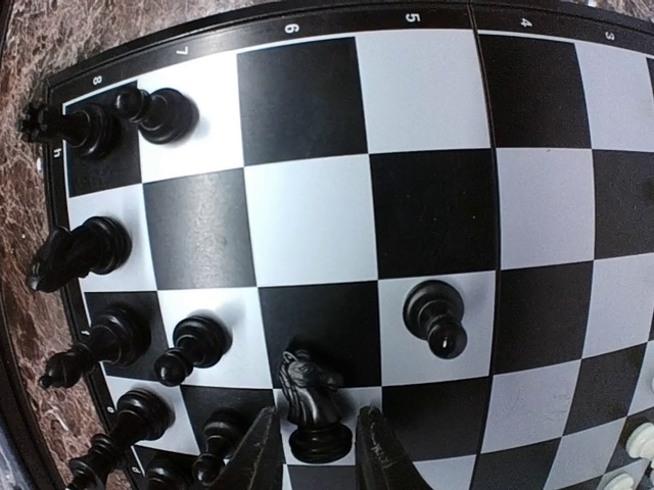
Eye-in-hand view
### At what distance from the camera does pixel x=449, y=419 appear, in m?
0.092 m

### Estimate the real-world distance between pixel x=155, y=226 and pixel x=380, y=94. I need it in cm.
7.0 cm

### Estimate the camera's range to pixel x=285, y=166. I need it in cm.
8.6 cm

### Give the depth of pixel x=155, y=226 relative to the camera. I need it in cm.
9.2 cm

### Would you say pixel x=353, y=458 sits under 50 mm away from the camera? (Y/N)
N

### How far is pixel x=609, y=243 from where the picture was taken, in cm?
7.8 cm

